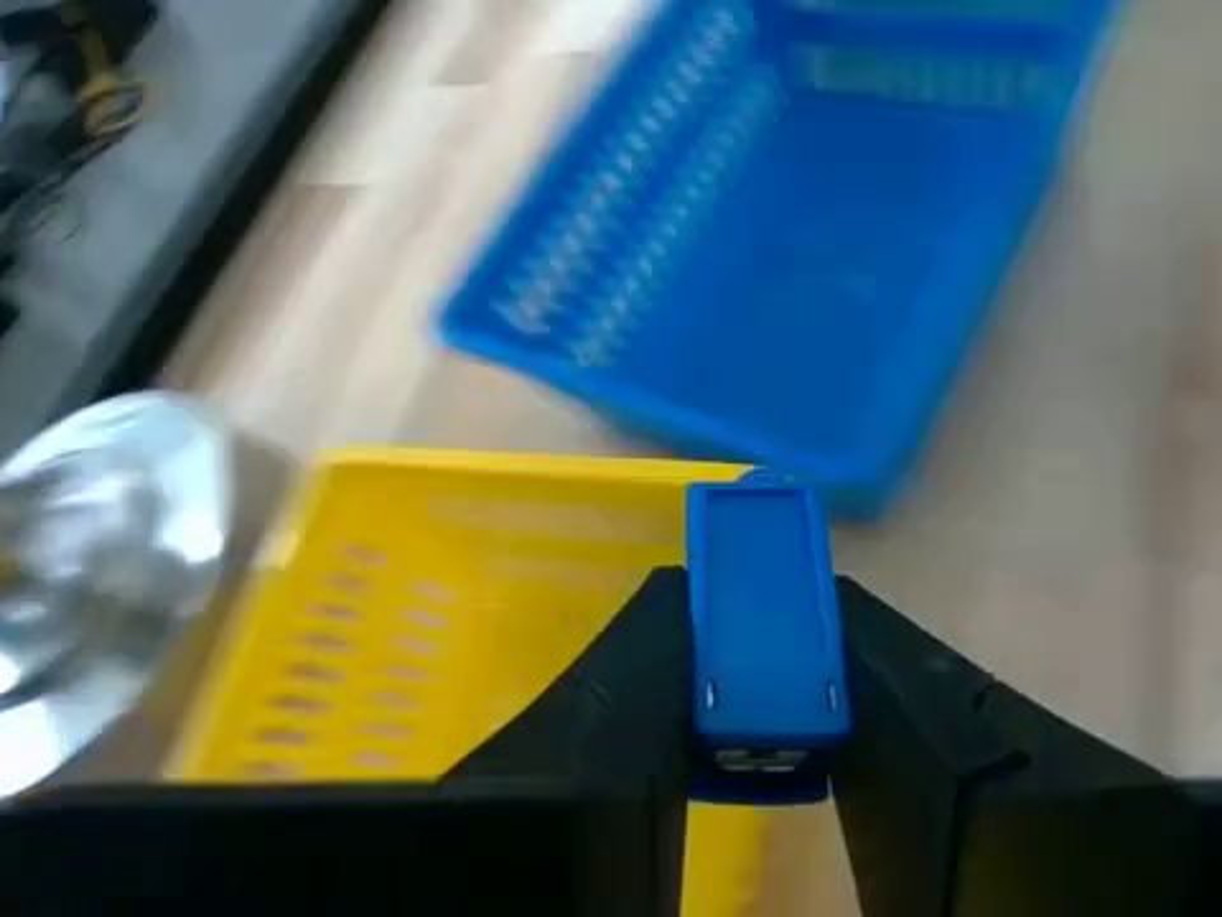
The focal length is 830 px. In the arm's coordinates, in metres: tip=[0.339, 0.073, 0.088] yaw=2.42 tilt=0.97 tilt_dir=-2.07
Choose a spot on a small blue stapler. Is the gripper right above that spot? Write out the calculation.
Small blue stapler: pixel (765, 612)
Spot straight below the gripper: (755, 610)
Offset right in the image ≈ 0.006 m
Offset up in the image ≈ -0.010 m
Image right, in the arm's axes = (cos(yaw), sin(yaw)) = (cos(2.42), sin(2.42)) = (-0.751, 0.661)
Image up, in the arm's axes = (-sin(yaw), cos(yaw)) = (-0.661, -0.751)
Move = offset right × image right + offset up × image up = 0.006 × (-0.751, 0.661) + (-0.010) × (-0.661, -0.751) = (0.002, 0.011) m
Goal = tip + move = (0.339, 0.073) + (0.002, 0.011) = (0.341, 0.084) m
Length of the move = √(0.002² + 0.011²) = 0.011 m
Lined up (within 0.02 m)? 0.011 < 0.02, so yes
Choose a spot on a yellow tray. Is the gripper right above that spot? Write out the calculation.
Yellow tray: pixel (444, 612)
Spot straight below the gripper: (755, 610)
Offset right in the image ≈ -0.092 m
Offset up in the image ≈ 0.039 m
Image right, in the arm's axes = (cos(yaw), sin(yaw)) = (cos(2.42), sin(2.42)) = (-0.751, 0.661)
Image up, in the arm's axes = (-sin(yaw), cos(yaw)) = (-0.661, -0.751)
Move = offset right × image right + offset up × image up = -0.092 × (-0.751, 0.661) + 0.039 × (-0.661, -0.751) = (0.043, -0.090) m
Goal = tip + move = (0.339, 0.073) + (0.043, -0.090) = (0.382, -0.017) m
Length of the move = √(0.043² + (-0.090)²) = 0.100 m
Lined up (within 0.02 m)? 0.100 ≥ 0.02, so no
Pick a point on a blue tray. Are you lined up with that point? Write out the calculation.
Blue tray: pixel (800, 230)
Spot straight below the gripper: (755, 610)
Offset right in the image ≈ 0.006 m
Offset up in the image ≈ 0.143 m
Image right, in the arm's axes = (cos(yaw), sin(yaw)) = (cos(2.42), sin(2.42)) = (-0.751, 0.661)
Image up, in the arm's axes = (-sin(yaw), cos(yaw)) = (-0.661, -0.751)
Move = offset right × image right + offset up × image up = 0.006 × (-0.751, 0.661) + 0.143 × (-0.661, -0.751) = (-0.099, -0.103) m
Goal = tip + move = (0.339, 0.073) + (-0.099, -0.103) = (0.240, -0.030) m
Length of the move = √((-0.099)² + (-0.103)²) = 0.143 m
Lined up (within 0.02 m)? 0.143 ≥ 0.02, so no
